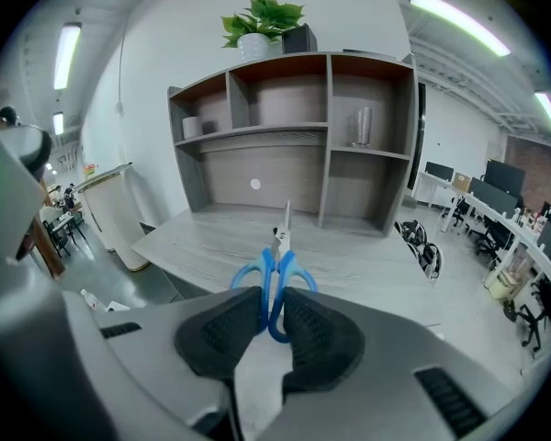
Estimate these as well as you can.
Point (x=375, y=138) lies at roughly 0.384m from the camera.
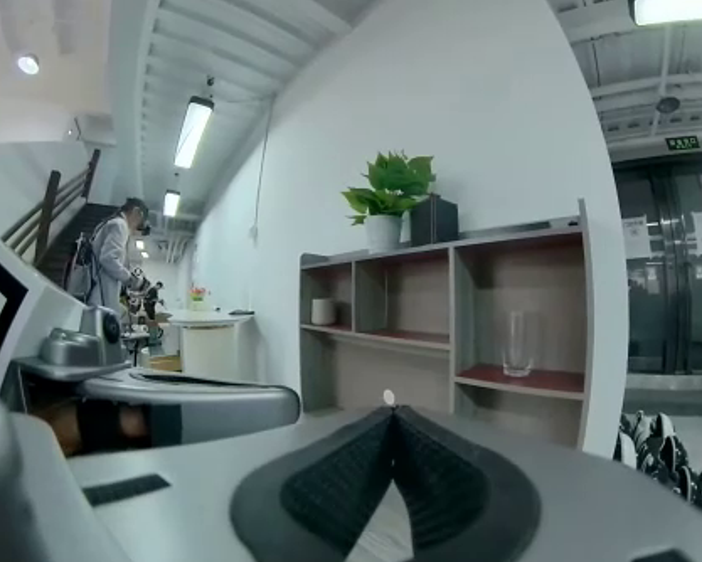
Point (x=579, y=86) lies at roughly 0.351m from the camera.
